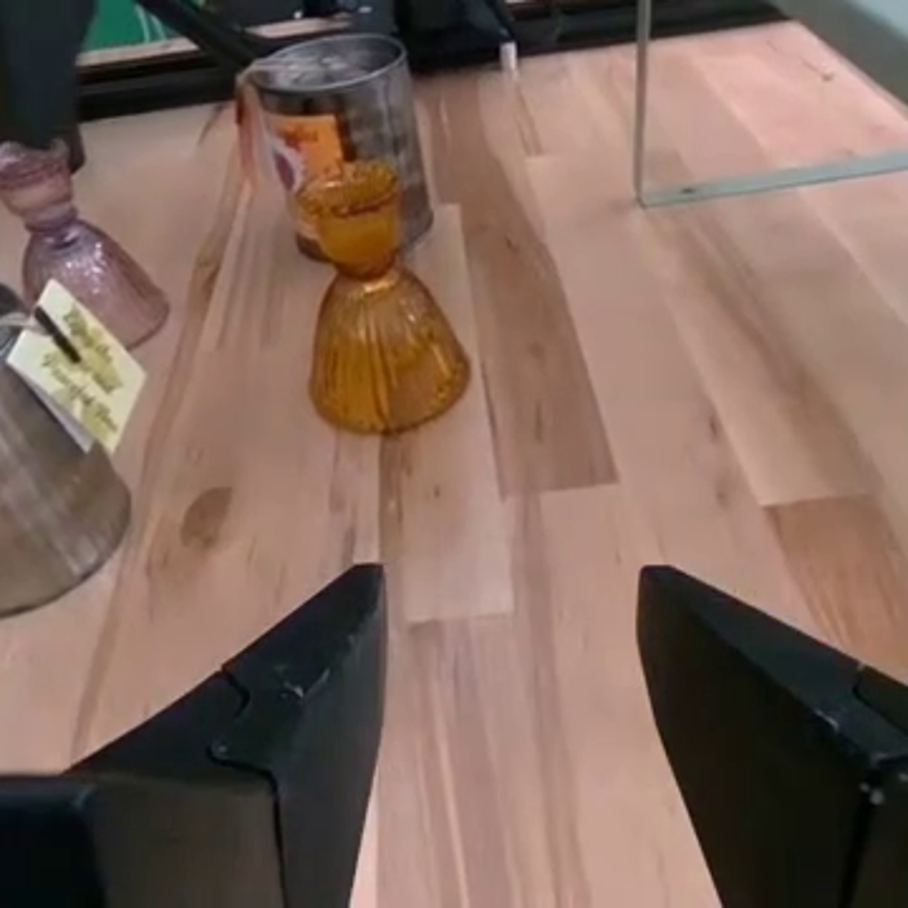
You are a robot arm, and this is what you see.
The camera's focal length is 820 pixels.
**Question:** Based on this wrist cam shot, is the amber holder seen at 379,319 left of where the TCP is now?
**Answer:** yes

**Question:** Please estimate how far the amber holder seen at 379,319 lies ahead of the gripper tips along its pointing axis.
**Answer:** 22.3 cm

